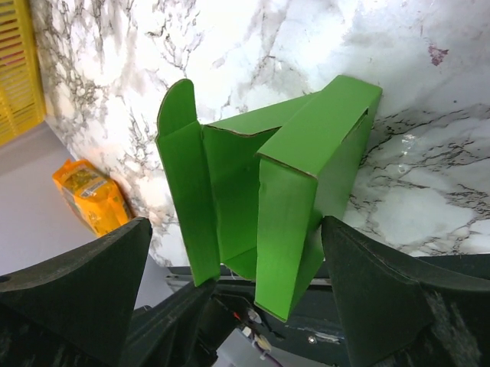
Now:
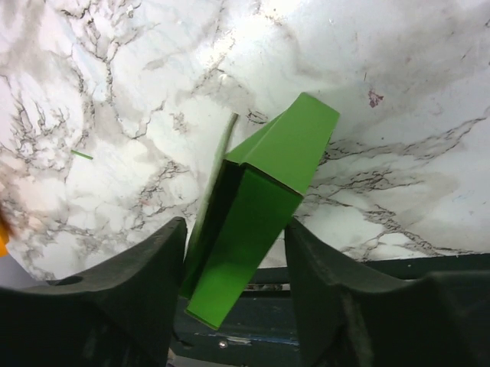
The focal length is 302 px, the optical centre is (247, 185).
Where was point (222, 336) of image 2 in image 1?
[310, 330]
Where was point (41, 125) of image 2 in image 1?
[147, 132]
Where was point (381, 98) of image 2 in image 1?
[446, 52]
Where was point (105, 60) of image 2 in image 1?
[181, 68]
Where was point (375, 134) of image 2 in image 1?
[444, 97]
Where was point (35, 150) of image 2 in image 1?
[146, 154]
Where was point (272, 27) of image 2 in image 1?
[314, 2]
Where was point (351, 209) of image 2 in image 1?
[429, 191]
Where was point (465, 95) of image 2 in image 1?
out of view
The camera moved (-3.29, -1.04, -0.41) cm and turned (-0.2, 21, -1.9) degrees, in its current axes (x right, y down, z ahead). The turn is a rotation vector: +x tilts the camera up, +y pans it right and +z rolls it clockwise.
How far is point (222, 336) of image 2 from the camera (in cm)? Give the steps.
Same point in image 1: (310, 330)
Lens distortion: small
With the camera's turn undone = (310, 330) rotated by (0.2, -21, 1.9) degrees = (193, 328)
Shift in x = 193 - 222 = -29 px
Pixels from centre = 193 - 247 = -54 px
Depth = (focal length × move right - pixels from centre × move ahead) / shift = (302 × (-3.29) - (-54) × (-0.41)) / (-29) = (-993.58 - 22.14) / (-29) = -1015.72 / (-29) = 35.0 cm
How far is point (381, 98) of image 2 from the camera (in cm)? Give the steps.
Same point in image 1: (446, 52)
Lens distortion: small
With the camera's turn undone = (446, 52) rotated by (0.2, -21, 1.9) degrees = (317, 74)
Shift in x = 317 - 381 = -64 px
Pixels from centre = 317 - 247 = 70 px
Depth = (focal length × move right - pixels from centre × move ahead) / shift = (302 × (-3.29) - 70 × (-0.41)) / (-64) = (-993.58 - (-28.7)) / (-64) = -964.88 / (-64) = 15.1 cm
